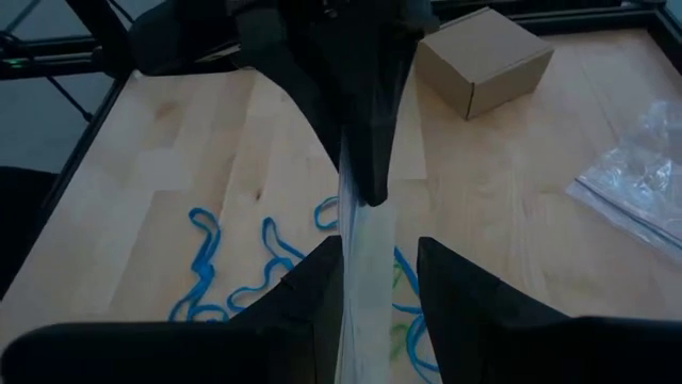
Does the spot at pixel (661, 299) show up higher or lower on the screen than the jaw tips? Lower
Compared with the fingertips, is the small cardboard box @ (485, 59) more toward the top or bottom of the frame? Top
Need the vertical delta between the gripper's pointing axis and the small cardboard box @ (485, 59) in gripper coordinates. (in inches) Up: 2.4 inches
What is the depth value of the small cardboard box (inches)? 14.5 inches
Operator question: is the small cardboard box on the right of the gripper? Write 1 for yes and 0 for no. 1
